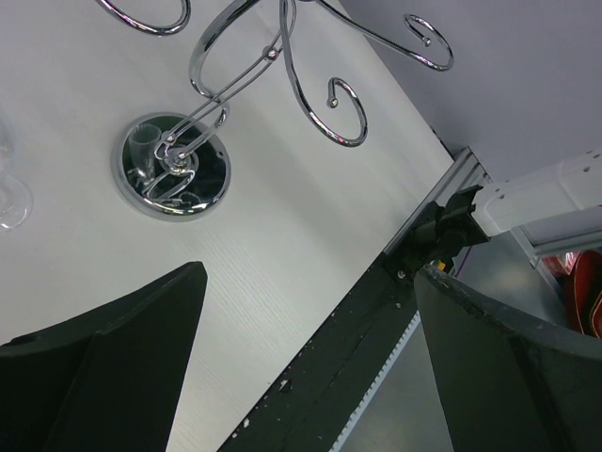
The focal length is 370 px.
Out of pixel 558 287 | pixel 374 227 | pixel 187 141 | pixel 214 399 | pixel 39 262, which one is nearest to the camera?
pixel 39 262

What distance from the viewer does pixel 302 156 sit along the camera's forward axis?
0.592 m

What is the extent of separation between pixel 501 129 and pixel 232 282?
0.649 m

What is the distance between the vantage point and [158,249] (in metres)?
0.442

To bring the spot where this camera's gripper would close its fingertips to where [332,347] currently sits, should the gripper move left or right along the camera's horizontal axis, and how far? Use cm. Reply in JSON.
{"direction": "right", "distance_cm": 3.7}

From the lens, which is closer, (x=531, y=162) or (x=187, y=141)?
(x=187, y=141)

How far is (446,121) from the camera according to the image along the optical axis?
2.730 feet

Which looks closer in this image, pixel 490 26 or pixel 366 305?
pixel 366 305

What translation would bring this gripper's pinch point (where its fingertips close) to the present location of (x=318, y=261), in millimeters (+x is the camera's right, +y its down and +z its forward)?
(18, 33, 402)

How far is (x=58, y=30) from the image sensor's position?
455 millimetres

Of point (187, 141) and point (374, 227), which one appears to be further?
point (374, 227)

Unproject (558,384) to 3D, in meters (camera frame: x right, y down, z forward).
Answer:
(0.044, 0.027, 0.063)

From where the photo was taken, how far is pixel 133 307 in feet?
0.320

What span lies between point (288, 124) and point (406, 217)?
0.272m

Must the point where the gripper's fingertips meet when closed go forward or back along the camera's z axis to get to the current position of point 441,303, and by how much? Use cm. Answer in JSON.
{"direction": "back", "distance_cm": 3.0}

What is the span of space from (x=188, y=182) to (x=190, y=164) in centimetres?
2.4

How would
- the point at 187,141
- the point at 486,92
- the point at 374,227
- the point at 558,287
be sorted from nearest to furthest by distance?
the point at 187,141 → the point at 374,227 → the point at 486,92 → the point at 558,287

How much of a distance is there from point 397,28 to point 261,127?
1.391ft

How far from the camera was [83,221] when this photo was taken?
410 mm

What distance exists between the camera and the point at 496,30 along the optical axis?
66.8cm

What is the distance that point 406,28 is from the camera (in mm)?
760

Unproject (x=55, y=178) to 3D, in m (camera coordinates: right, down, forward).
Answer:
(-0.281, -0.054, 0.408)

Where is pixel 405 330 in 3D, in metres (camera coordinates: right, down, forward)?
(0.162, 0.169, 0.594)

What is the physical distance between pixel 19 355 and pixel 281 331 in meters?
0.448

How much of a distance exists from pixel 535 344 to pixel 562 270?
3.162 ft

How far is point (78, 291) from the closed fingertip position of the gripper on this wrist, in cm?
34.6

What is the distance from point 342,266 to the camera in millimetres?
572
